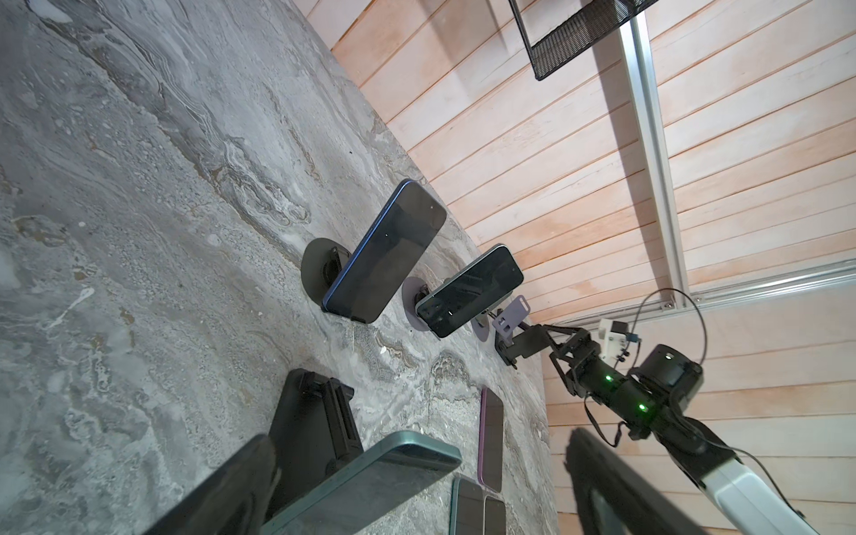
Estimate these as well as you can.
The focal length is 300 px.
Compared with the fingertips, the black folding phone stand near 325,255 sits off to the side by 11 cm left.
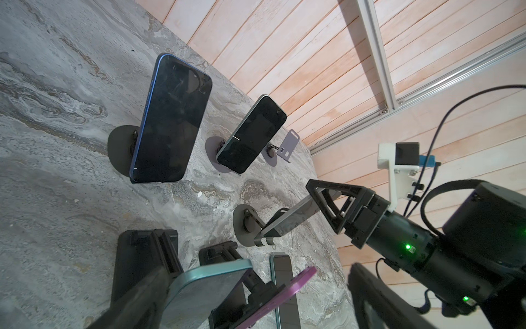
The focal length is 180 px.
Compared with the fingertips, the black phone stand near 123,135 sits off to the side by 19 cm left.
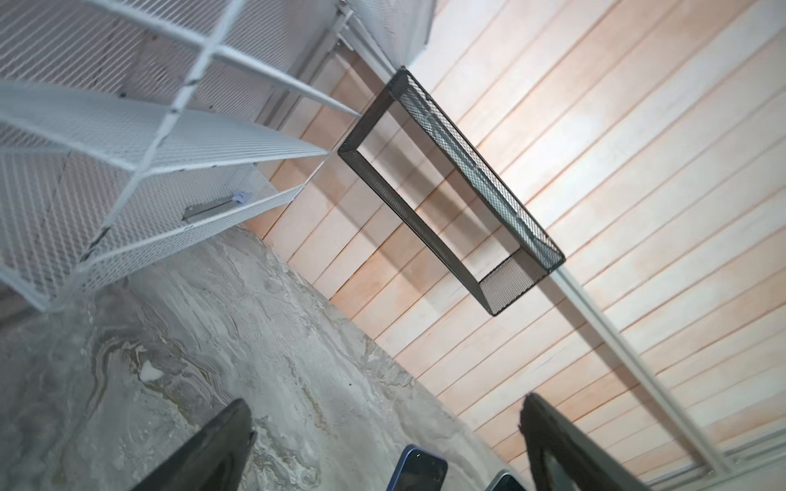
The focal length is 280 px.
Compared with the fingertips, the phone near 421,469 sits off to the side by 4 cm right.
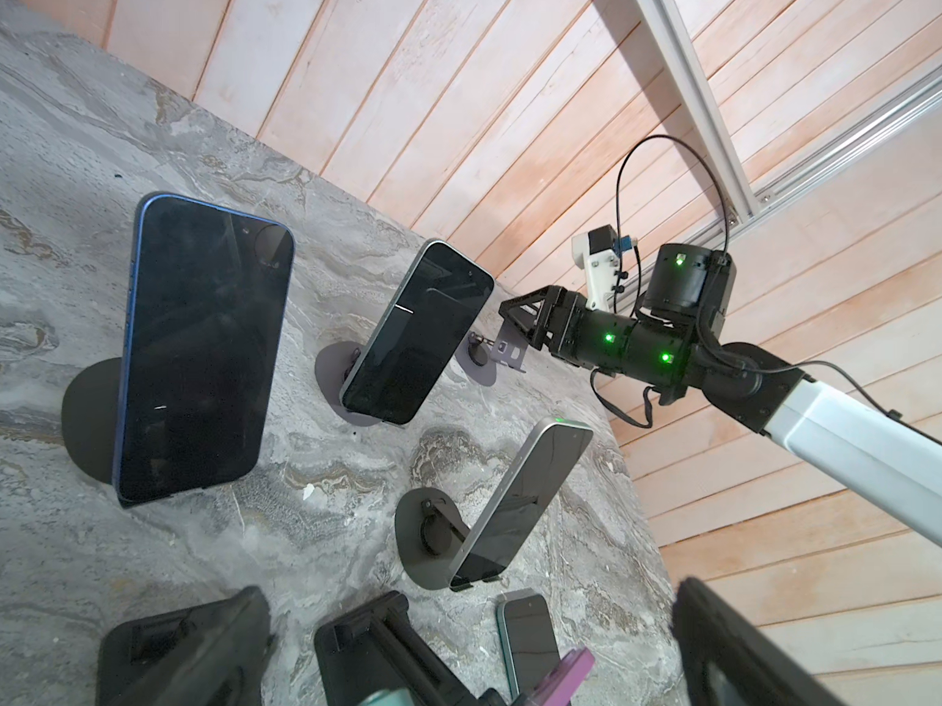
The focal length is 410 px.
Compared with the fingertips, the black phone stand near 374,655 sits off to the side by 6 cm left.
